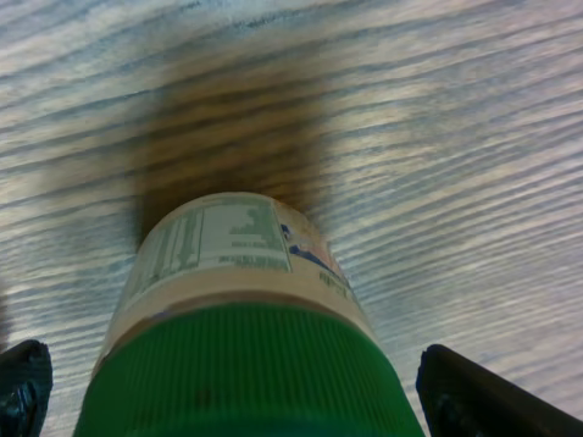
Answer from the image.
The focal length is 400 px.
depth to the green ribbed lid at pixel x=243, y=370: 62 mm
